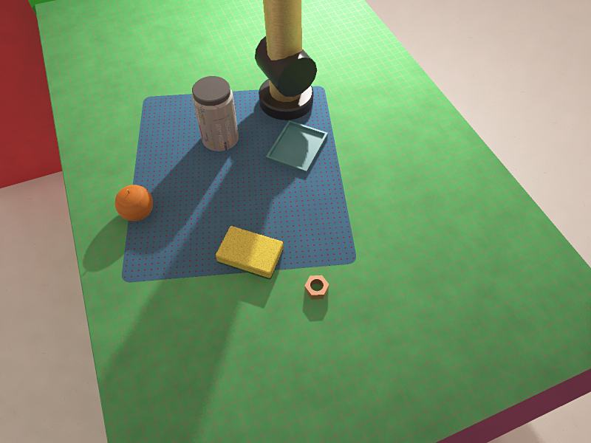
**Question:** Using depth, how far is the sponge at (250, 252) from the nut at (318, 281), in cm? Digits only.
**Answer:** 13.8

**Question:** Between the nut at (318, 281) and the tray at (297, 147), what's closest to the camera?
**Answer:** nut

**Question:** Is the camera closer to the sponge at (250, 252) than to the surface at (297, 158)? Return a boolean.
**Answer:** true

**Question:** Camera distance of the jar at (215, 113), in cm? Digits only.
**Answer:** 94.1

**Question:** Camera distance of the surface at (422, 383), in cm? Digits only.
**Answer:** 76.5

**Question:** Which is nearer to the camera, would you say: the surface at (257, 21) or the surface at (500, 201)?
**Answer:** surface at (500, 201)

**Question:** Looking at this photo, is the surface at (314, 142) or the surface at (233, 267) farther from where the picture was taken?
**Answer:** surface at (314, 142)

